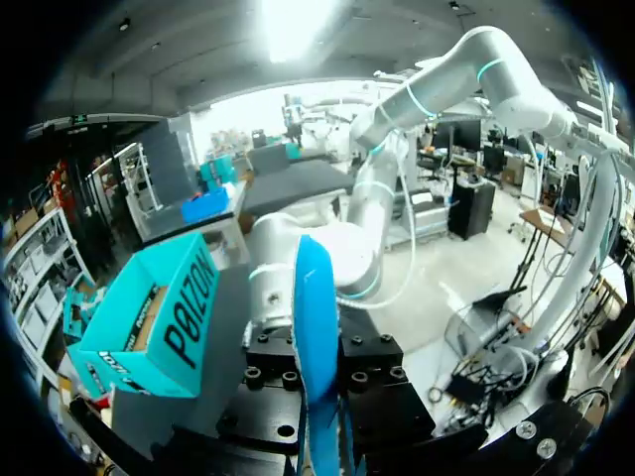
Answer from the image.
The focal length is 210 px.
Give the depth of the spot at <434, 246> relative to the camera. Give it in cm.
About 181.9 centimetres
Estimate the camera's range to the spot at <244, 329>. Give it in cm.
About 41.3 centimetres
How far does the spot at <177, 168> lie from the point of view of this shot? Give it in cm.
About 125.5 centimetres
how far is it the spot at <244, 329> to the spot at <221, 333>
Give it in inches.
About 2.3 inches
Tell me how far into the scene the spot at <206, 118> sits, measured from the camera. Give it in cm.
About 427.3 centimetres
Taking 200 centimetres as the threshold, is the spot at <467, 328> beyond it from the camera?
No
